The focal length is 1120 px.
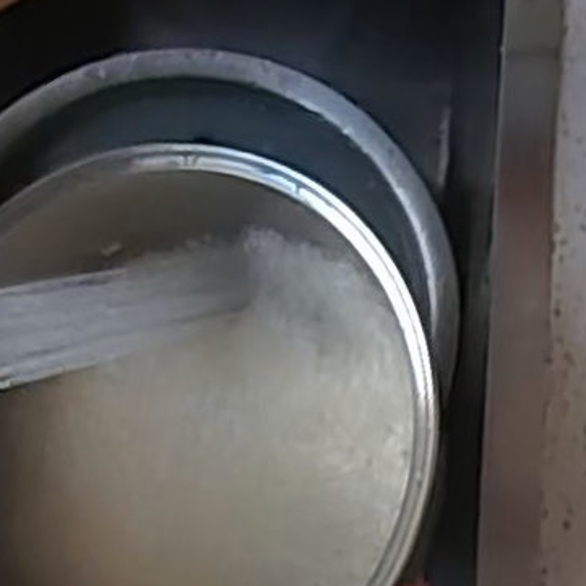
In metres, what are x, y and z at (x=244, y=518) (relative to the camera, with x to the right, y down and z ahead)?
(-0.019, 0.092, 0.472)

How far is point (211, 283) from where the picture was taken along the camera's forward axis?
1.553ft

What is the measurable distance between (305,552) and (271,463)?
3.8cm

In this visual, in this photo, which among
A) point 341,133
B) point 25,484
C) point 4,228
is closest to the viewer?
point 4,228

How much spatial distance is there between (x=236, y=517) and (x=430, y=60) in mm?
343

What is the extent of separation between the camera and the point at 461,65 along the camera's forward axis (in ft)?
2.282

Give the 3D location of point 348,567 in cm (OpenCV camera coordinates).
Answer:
(2.3, 10.9, 46.0)

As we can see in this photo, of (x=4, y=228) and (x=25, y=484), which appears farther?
(x=25, y=484)

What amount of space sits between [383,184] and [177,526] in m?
0.215

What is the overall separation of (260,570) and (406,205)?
0.211 m

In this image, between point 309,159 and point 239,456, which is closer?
point 239,456

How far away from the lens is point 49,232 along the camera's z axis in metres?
0.451

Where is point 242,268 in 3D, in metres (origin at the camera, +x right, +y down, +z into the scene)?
(-0.022, -0.011, 0.491)

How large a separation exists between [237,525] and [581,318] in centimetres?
16.6

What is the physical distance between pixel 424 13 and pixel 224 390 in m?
0.329

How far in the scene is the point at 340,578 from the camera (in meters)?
0.459

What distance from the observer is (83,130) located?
619 mm

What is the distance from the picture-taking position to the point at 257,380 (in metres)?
0.478

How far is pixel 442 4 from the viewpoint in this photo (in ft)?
2.278

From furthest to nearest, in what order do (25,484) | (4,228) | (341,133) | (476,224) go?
(476,224), (341,133), (25,484), (4,228)

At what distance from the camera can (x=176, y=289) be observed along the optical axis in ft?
1.489

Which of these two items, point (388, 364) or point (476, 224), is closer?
point (388, 364)

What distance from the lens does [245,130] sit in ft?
2.024
